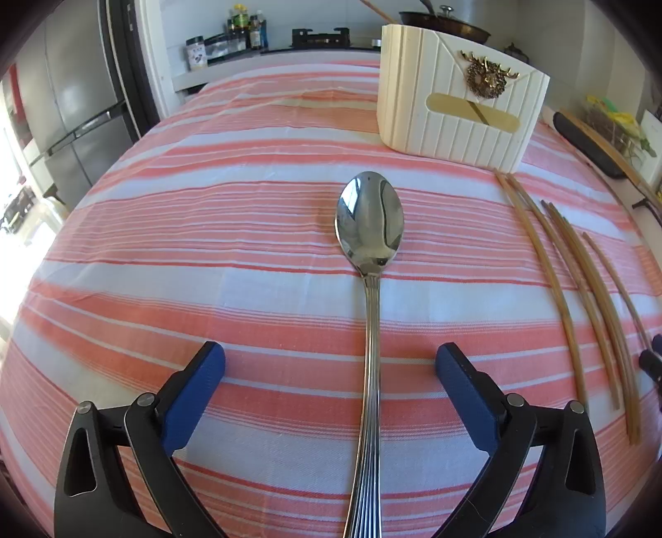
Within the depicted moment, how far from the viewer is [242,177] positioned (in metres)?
0.189

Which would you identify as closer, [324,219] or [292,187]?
[324,219]

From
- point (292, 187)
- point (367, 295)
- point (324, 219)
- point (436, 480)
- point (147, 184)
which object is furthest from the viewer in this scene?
point (147, 184)

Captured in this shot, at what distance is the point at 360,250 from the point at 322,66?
542 mm

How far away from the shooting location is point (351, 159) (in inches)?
7.91

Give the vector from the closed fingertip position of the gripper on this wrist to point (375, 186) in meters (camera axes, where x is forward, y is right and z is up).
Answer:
(0.014, 0.028, 0.087)

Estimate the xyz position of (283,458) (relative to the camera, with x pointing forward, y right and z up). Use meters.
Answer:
(0.082, -0.018, -0.074)

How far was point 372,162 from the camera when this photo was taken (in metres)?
0.198

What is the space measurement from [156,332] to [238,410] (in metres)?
0.064

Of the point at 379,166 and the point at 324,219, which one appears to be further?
the point at 379,166

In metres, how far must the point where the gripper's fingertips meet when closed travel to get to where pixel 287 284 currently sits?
0.036

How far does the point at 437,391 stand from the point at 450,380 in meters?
0.013

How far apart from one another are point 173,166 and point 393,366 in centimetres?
26.4

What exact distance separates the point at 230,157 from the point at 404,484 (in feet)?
0.878

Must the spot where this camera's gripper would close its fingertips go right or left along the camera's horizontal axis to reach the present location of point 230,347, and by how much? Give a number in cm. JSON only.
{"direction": "left", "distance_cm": 4.6}

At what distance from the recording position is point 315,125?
24.6 centimetres

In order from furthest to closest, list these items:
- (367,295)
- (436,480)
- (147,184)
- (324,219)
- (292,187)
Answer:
(147,184), (292,187), (324,219), (367,295), (436,480)

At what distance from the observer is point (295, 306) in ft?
0.406

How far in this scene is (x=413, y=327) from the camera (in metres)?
0.116

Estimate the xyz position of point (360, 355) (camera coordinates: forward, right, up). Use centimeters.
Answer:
(10.9, 1.4, -3.6)

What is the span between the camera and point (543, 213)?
6.70 inches

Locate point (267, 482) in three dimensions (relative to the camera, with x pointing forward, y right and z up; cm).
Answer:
(7.5, -2.5, -8.3)

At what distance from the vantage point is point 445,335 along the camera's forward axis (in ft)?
0.369

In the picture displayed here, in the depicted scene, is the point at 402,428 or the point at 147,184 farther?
the point at 147,184

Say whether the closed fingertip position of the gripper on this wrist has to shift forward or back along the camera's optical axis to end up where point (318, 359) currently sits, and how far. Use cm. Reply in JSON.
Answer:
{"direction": "back", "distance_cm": 2.3}

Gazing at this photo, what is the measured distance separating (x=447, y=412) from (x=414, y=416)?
0.015m

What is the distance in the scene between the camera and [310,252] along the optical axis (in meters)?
0.143
